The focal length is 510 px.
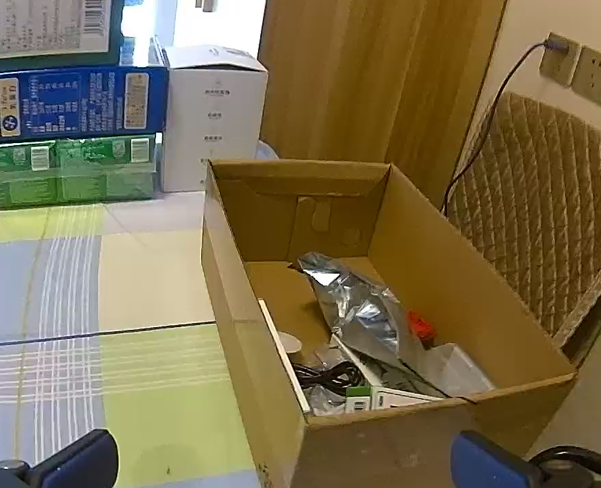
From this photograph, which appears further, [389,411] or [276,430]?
[276,430]

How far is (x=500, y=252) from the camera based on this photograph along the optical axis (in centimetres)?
91.2

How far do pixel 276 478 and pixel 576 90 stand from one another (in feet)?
2.769

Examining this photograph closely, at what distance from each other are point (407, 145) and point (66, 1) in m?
0.740

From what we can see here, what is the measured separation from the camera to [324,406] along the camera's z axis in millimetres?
386

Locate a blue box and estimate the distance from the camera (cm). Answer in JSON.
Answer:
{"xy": [60, 107], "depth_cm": 57.0}

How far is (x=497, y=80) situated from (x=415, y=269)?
0.660 metres

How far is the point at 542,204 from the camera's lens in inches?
32.78

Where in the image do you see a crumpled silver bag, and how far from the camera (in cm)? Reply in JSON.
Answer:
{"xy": [354, 299], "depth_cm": 44.1}

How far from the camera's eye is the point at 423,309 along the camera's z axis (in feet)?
1.723

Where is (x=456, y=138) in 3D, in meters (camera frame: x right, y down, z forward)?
(0.344, -0.240, 1.089)

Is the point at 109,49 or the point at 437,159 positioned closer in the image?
the point at 109,49

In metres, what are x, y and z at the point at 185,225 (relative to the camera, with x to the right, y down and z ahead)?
(-0.146, -0.025, 0.641)

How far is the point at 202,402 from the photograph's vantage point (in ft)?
1.363

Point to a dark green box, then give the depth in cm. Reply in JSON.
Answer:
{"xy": [43, 15], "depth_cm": 50.1}

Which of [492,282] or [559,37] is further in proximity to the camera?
[559,37]

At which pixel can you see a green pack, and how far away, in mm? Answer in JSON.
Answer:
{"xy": [69, 183], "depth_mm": 621}

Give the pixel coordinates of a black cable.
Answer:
(330,379)

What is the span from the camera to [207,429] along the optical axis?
392 millimetres

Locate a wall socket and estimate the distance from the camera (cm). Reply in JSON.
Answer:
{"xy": [560, 57], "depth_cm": 83.1}

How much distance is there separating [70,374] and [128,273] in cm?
15.6

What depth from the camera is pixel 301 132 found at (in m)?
0.941

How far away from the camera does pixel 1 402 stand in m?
0.367
